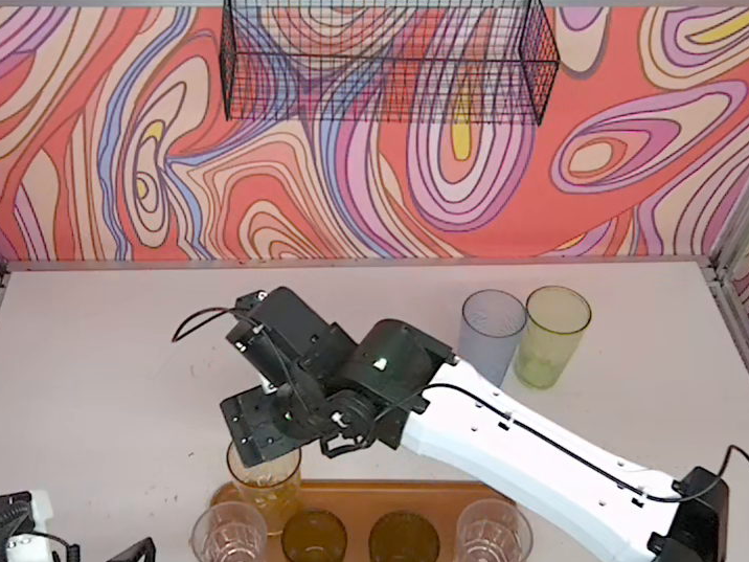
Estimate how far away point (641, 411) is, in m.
1.05
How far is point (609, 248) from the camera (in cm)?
126.3
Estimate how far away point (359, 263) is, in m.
1.26
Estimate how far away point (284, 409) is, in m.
0.66
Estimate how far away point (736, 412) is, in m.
1.05
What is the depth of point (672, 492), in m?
0.50
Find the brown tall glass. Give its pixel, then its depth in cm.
(403, 544), 84.9 cm
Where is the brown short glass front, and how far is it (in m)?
(311, 538), 0.858 m
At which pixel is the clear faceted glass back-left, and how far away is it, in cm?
(232, 538), 91.2 cm
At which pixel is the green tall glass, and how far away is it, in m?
(557, 316), 0.983 m
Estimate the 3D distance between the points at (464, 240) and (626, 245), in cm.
26.9
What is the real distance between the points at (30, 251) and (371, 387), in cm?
90.8
